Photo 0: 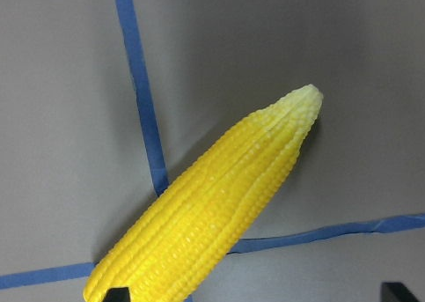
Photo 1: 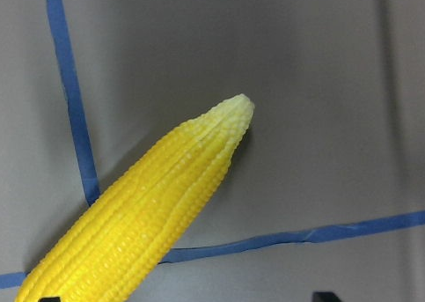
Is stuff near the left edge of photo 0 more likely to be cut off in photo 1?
yes
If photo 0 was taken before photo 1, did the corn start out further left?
no
